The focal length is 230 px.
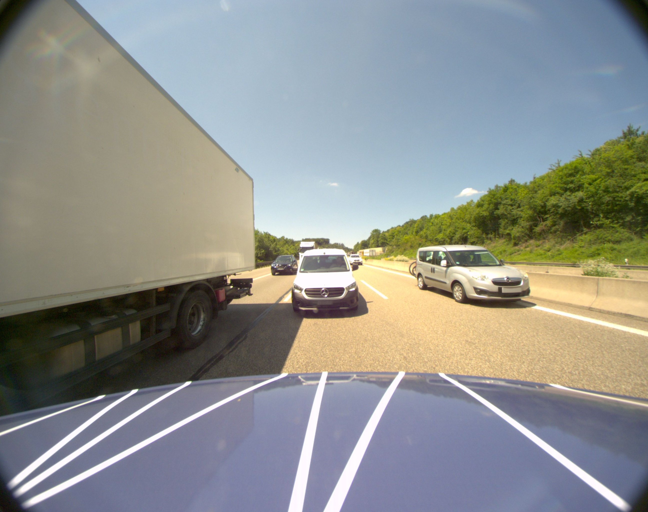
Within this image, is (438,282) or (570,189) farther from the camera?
(570,189)

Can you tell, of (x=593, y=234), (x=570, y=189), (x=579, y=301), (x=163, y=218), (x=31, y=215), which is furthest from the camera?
(x=570, y=189)

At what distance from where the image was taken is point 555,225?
124ft

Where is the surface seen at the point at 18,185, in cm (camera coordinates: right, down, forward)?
(-229, -55, 170)

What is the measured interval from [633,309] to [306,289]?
7.17 meters

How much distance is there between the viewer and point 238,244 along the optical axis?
5.78m

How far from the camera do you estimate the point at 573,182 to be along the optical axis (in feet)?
113

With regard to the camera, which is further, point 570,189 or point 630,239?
point 570,189

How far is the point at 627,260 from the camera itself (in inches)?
908

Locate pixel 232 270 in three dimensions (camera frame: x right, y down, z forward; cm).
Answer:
(-218, 29, 538)

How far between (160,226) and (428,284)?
8678mm

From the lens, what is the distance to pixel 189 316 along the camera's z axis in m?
3.87

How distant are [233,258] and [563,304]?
8.85 m

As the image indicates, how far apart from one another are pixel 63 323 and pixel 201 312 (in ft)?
6.81

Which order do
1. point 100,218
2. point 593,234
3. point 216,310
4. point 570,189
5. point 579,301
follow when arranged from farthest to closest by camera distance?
point 570,189 > point 593,234 > point 579,301 > point 216,310 > point 100,218

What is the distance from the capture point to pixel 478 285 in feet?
21.7

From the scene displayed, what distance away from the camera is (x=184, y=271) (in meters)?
3.60

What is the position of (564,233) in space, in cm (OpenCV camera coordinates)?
(3664, -390, 3485)

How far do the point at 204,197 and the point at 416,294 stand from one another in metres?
8.10

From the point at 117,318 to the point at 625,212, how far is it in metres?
48.5

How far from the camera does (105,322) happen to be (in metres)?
3.12

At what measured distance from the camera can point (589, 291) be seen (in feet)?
18.9

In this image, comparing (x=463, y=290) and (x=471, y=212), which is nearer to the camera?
(x=463, y=290)
